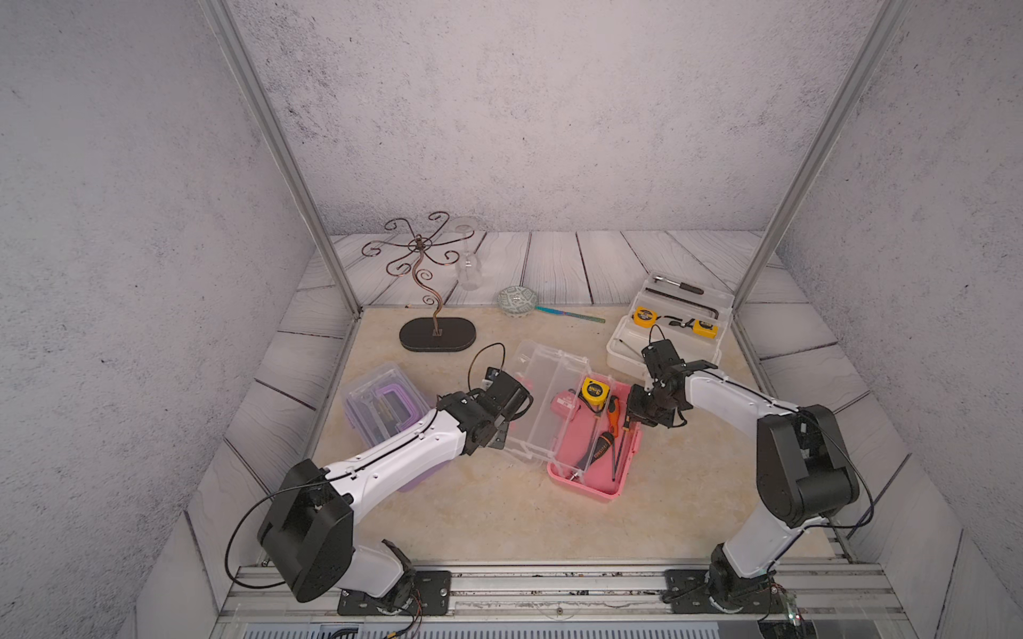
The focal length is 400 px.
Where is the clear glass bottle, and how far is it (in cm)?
(469, 270), 107.0 cm
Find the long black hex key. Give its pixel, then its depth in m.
(716, 312), 1.062 m
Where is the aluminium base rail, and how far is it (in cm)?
(858, 599), 73.4 cm
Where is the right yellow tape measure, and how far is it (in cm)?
(712, 333), 103.9 cm
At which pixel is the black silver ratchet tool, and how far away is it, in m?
(656, 278), 1.138 m
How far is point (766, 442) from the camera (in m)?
0.490
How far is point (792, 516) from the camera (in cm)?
47.4
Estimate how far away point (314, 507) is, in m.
0.485
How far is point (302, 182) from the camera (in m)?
0.949
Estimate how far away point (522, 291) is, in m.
1.223
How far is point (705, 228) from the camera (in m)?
1.075
